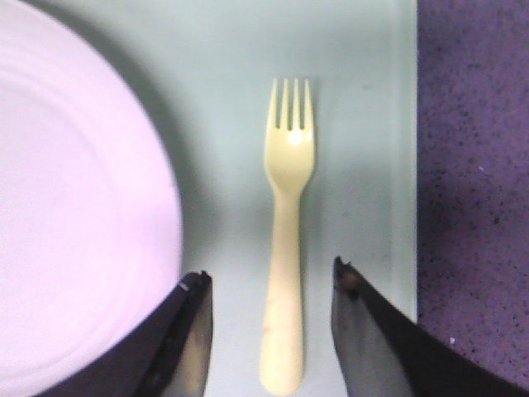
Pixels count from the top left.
(1) depth from camera for the fork
Solution: ~20.6 cm
(2) How far should the hand move laterally to line up with the plate near 91,231?
Solution: left by 9.1 cm
(3) Moving forward 6 cm along where it's aimed, does the hand stay short of the plate near 91,231? Yes or no?
Solution: yes
(4) Give the two-axis move, ignoring depth, that centers the gripper on the fork.
Solution: right by 1.0 cm, up by 1.9 cm
